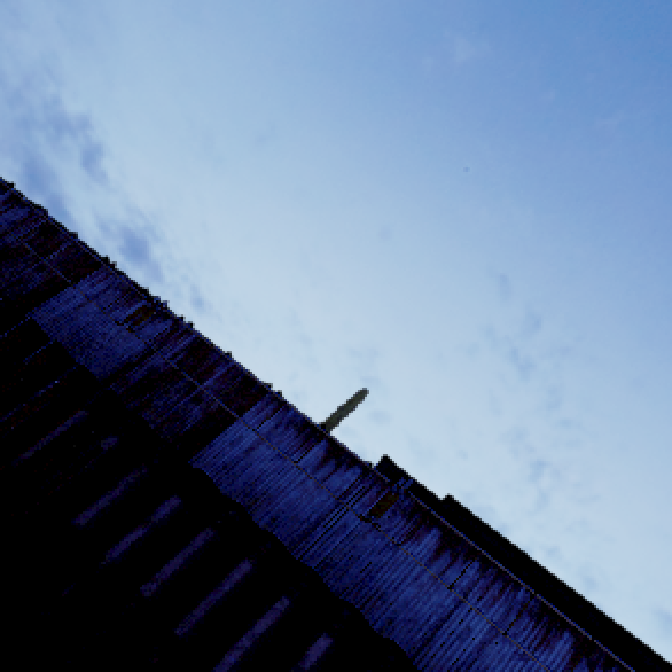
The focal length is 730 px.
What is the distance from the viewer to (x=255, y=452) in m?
10.3

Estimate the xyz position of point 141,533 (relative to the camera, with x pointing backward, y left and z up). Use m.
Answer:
(-6.92, 1.88, -1.90)

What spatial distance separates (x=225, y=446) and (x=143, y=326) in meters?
2.67

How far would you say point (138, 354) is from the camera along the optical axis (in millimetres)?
11406

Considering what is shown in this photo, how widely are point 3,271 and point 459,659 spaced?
374 inches

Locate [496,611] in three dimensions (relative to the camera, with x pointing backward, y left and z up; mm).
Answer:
(-8971, -1958, -3423)

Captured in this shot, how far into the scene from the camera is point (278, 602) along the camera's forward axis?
652 cm

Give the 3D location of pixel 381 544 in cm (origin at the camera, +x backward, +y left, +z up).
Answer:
(-947, -57, -275)

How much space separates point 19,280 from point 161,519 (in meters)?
7.00

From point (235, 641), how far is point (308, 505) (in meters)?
3.54

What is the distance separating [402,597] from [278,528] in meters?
1.82

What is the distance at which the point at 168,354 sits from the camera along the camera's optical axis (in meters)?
11.4

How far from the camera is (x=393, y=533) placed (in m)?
9.57

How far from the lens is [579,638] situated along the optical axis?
8.77 metres

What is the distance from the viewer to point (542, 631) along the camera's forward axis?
8808 millimetres

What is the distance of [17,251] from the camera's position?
12770mm

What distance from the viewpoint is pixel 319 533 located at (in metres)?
9.56
